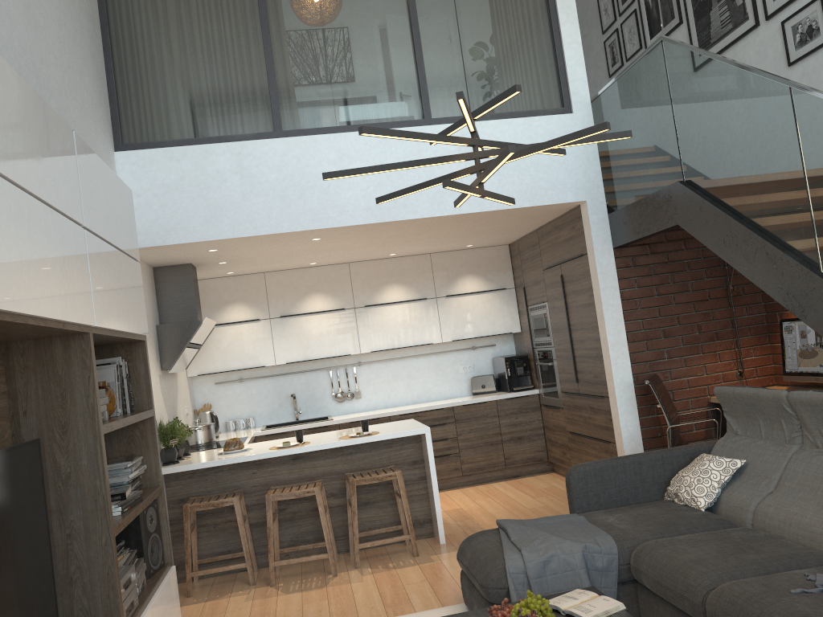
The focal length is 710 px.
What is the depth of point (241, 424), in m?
7.236
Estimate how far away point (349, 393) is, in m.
7.479
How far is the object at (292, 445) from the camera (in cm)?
527.1
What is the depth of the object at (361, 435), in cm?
532.5
